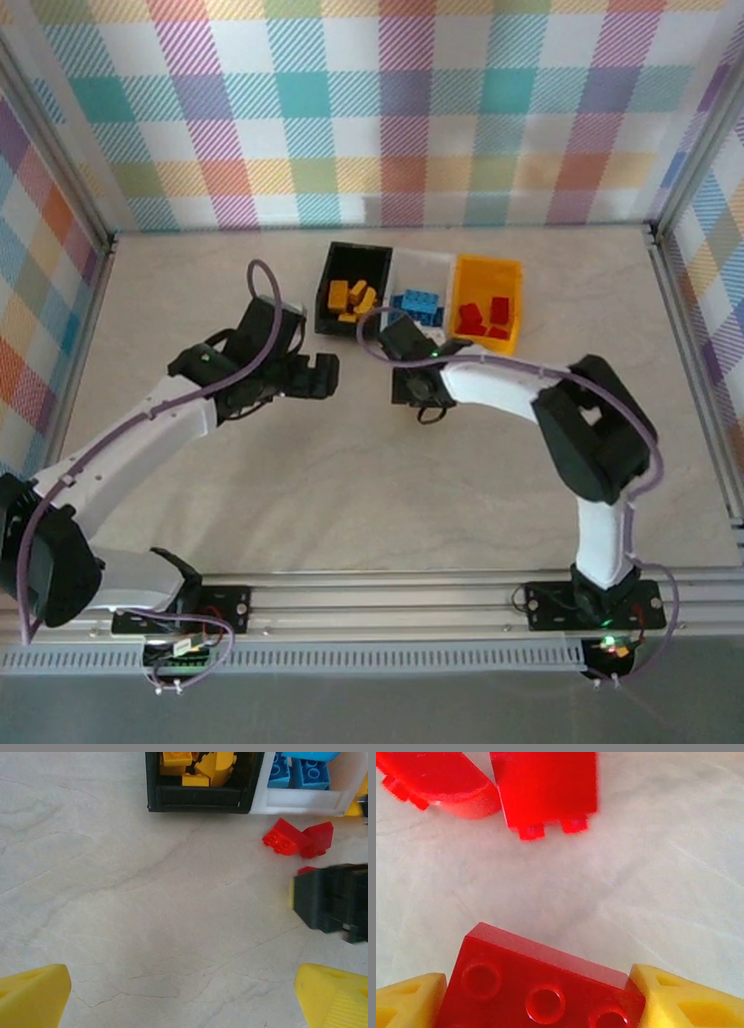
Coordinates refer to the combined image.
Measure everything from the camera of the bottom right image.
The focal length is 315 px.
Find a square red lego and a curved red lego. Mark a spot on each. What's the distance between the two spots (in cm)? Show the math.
Square red lego: pixel (544, 768), depth ≈ 9.2 cm
Curved red lego: pixel (417, 760), depth ≈ 9.2 cm
Gap across the image ≈ 3.8 cm
Depth gap = 9.2 - 9.2 = 0.0 cm
Total distance = sqrt(gap across the image^2 + depth gap^2) = sqrt(3.8^2 + 0.0^2) = 3.8 cm
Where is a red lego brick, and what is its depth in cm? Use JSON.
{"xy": [532, 994], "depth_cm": 7.3}
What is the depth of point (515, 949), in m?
0.077
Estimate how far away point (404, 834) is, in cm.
12.4
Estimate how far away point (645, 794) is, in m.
0.119
